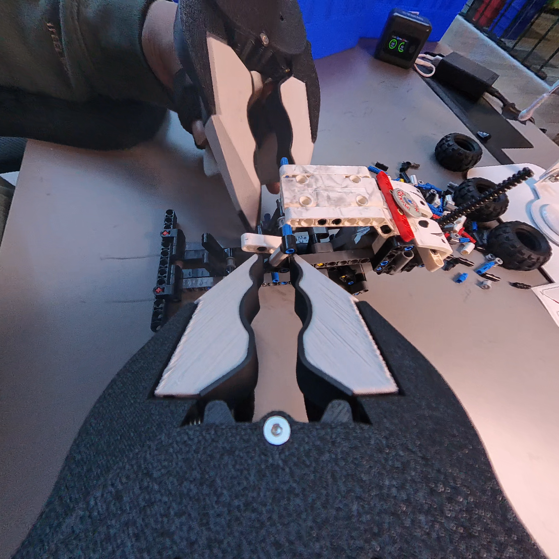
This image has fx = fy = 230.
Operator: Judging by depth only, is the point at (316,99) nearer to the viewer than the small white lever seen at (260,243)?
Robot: No
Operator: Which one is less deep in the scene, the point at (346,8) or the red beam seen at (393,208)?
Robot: The red beam seen at (393,208)
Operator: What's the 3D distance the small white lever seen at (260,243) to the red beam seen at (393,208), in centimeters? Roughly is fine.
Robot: ~8 cm
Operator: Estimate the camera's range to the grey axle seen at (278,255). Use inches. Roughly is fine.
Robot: ~5 in
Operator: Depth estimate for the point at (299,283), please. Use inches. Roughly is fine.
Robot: ~4 in
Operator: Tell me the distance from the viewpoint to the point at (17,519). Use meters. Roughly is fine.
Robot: ~0.11 m
